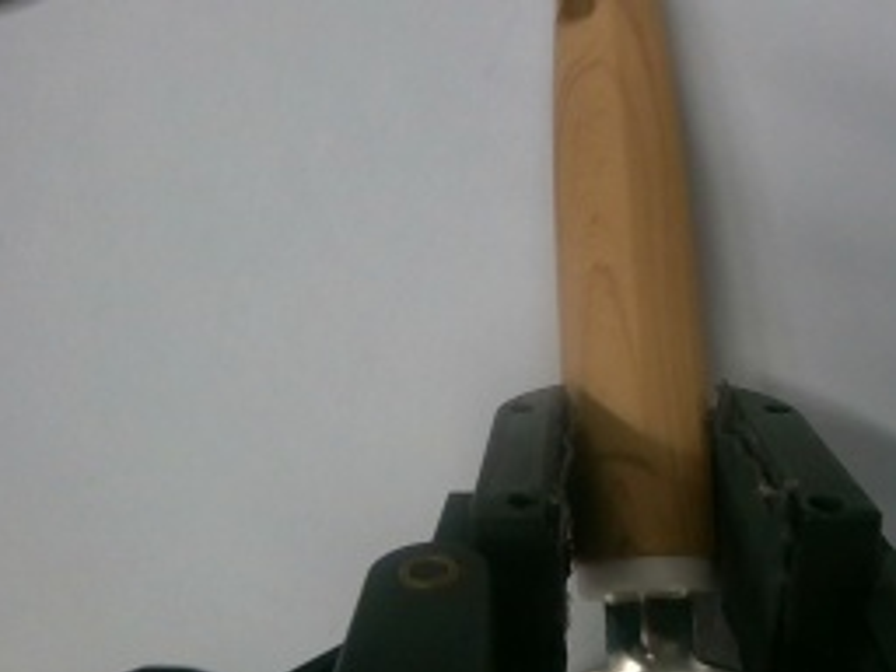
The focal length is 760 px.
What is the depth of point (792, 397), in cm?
11.6
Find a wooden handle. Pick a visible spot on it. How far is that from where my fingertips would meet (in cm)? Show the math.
Where the fingertips would meet: at (625, 463), depth: about 11.2 cm
Wooden handle: at (624, 253), depth: about 9.8 cm
Forward = object depth - fingertip depth = 9.8 - 11.2 = -1.4 cm
Right of the fingertips: about -0.1 cm
Down from the fingertips: about -2.8 cm
Distance = sqrt(forward^2 + right^2 + down^2) = sqrt((-1.4)^2 + (-0.1)^2 + (-2.8)^2) = 3.1 cm
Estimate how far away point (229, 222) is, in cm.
16.6
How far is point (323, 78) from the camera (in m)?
0.167
